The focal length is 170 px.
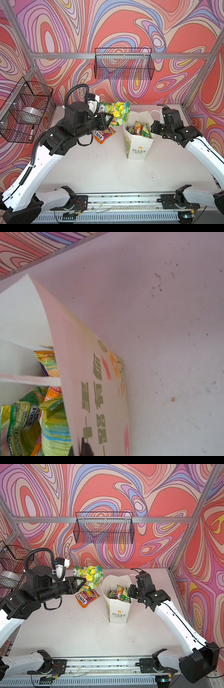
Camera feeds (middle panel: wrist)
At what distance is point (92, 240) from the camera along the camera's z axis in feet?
1.48

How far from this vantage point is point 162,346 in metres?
0.33

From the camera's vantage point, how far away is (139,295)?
37.5cm

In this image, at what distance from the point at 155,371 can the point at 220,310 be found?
0.467 feet

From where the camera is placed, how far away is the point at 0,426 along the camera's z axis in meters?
0.19

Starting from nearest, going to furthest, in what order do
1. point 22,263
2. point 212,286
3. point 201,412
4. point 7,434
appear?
1. point 7,434
2. point 201,412
3. point 212,286
4. point 22,263

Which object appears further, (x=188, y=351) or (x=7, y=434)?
(x=188, y=351)

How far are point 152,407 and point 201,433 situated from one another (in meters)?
0.07

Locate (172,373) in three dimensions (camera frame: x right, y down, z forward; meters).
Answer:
(0.098, 0.049, 0.316)

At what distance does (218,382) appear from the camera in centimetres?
30.0

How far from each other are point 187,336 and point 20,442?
1.002 feet

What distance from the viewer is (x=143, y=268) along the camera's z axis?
1.286ft

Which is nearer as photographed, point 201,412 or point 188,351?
point 201,412

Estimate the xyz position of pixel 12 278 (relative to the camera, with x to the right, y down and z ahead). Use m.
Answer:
(-0.314, -0.196, 0.498)

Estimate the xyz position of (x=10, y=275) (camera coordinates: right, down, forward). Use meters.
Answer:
(-0.340, -0.216, 0.527)

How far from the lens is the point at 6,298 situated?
0.398 ft

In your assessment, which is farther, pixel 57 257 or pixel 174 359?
pixel 57 257

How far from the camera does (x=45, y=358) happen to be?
21.1cm

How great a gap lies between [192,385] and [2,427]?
0.954ft

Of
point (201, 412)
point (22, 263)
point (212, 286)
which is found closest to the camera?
point (201, 412)

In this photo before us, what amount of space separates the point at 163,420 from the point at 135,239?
0.36 meters

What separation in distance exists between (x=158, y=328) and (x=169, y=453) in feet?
0.65

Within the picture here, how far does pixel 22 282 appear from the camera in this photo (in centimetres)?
10.7
